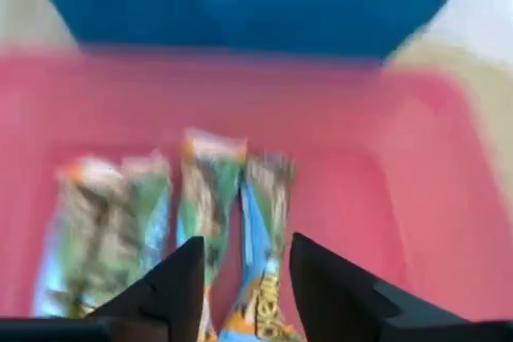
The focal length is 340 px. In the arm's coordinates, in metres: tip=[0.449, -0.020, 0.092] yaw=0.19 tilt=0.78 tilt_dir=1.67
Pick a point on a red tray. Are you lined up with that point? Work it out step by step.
Red tray: pixel (397, 204)
Where the gripper would land if lowered straight down: (219, 286)
Error right in the image: about 0.115 m
Error up in the image: about 0.053 m
Image right, in the arm's axes = (cos(yaw), sin(yaw)) = (cos(0.19), sin(0.19)) = (0.982, 0.189)
Image up, in the arm's axes = (-sin(yaw), cos(yaw)) = (-0.189, 0.982)
Move = error right * image right + error up * image up = 0.115 * (0.982, 0.189) + 0.053 * (-0.189, 0.982) = (0.103, 0.074) m
Goal = tip + move = (0.449, -0.020) + (0.103, 0.074) = (0.552, 0.054) m
Length of the move = sqrt(0.103^2 + 0.074^2) = 0.127 m
Lined up (within 0.02 m)? 0.127 >= 0.02, so no
